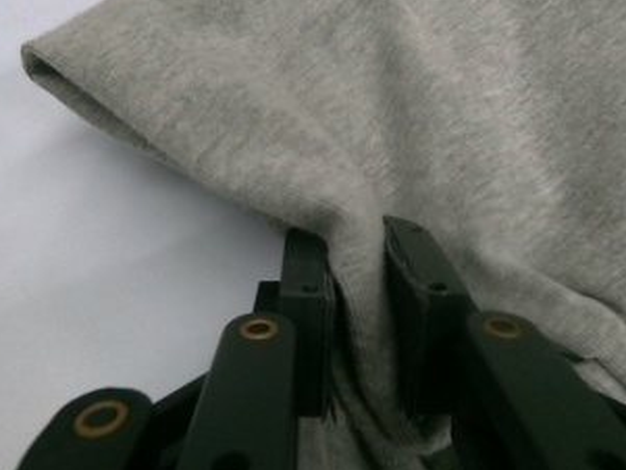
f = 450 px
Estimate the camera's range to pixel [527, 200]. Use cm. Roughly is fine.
The camera is 10 cm from pixel [527, 200].
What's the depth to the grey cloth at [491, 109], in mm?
It's about 104 mm away.
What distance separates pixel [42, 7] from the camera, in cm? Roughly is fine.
About 13 cm.
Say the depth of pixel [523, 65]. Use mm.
It's roughly 108 mm from the lens.
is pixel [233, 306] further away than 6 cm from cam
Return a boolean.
true
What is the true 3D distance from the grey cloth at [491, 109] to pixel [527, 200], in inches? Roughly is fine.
Just about 1 in.
